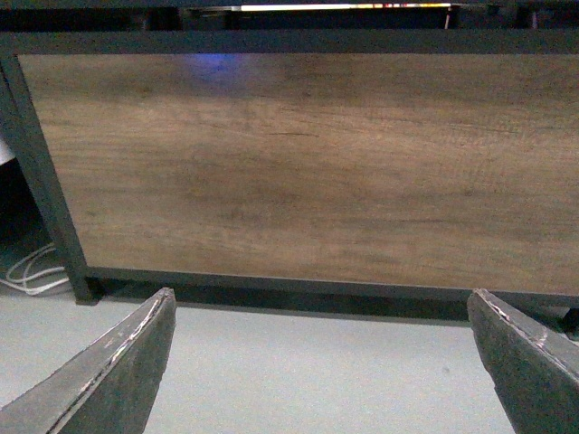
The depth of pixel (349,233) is 62.0 centimetres.
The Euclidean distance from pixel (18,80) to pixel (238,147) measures 33.6 centimetres.
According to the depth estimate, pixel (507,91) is 47.7 centimetres from the camera.
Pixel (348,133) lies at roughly 52.3 centimetres from the camera.
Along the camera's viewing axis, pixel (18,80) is 52.6 centimetres out.
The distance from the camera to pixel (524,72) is 46.4 centimetres.
